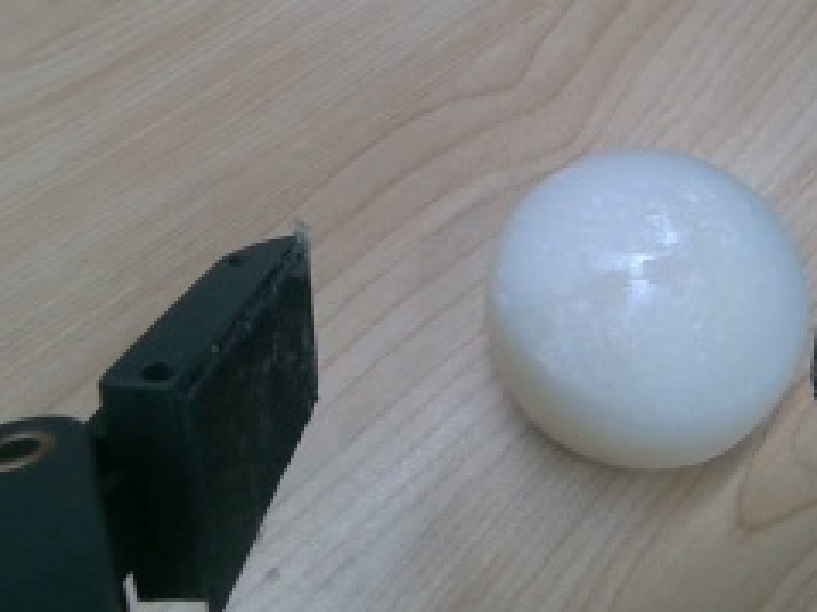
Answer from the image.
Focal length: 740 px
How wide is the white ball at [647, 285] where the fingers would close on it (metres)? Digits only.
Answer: 0.062
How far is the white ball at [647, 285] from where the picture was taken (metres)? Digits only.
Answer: 0.144
